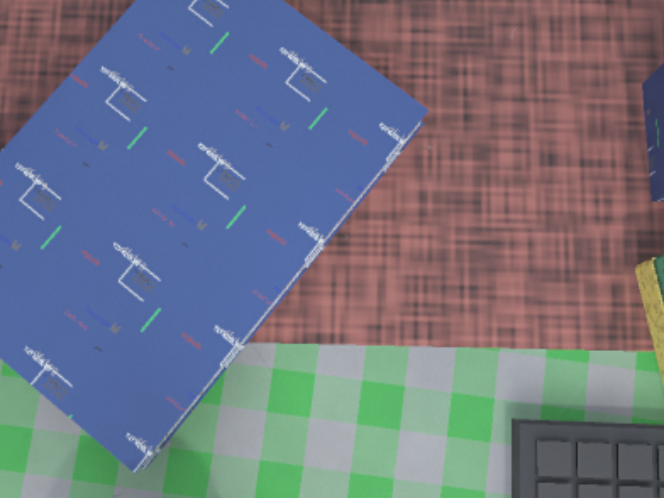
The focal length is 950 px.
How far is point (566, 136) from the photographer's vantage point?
49.5 centimetres

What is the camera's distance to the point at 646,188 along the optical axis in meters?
0.491

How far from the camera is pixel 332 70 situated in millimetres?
475

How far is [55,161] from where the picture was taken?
1.534ft

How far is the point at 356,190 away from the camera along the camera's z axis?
465 mm

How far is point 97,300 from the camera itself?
457 mm

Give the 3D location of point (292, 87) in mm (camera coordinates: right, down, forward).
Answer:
(-20, -81, 473)

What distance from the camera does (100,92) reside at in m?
0.473

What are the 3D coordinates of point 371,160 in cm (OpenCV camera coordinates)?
(2.0, -4.4, 46.8)

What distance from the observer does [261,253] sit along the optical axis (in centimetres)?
46.1
